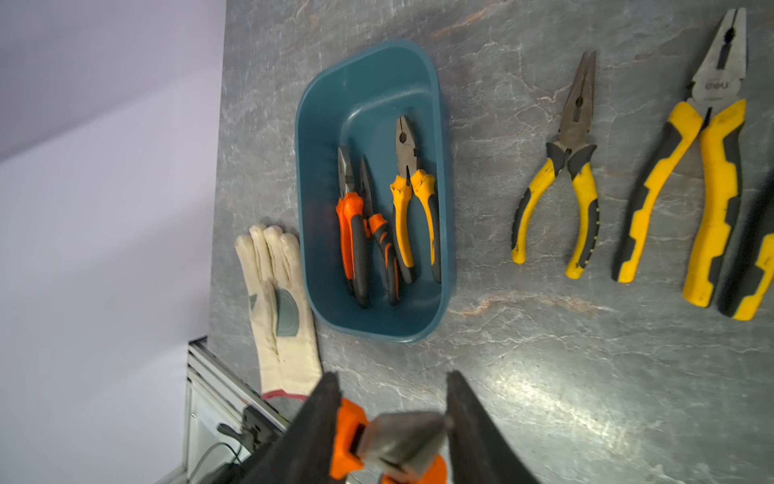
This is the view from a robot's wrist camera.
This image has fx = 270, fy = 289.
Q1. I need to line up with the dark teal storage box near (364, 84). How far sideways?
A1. 3cm left

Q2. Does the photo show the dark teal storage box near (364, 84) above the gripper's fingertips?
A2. yes

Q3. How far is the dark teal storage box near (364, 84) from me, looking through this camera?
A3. 28cm

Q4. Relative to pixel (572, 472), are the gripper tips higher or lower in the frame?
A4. higher

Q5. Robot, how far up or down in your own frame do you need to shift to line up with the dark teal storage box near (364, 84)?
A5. 9cm up

